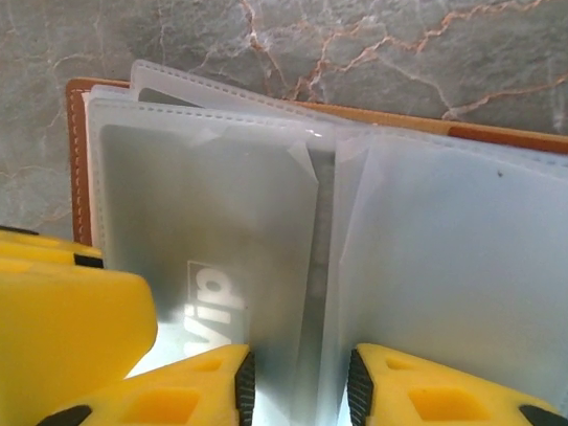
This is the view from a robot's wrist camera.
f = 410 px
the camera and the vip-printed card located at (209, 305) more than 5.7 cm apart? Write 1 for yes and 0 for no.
1

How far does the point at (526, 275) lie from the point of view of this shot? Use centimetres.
6.5 cm

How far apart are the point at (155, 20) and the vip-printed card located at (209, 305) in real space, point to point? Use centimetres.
7.0 cm

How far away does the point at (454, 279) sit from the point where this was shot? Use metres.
0.070 m

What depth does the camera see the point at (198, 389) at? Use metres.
0.070 m

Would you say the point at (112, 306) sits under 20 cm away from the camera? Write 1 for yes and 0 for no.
1

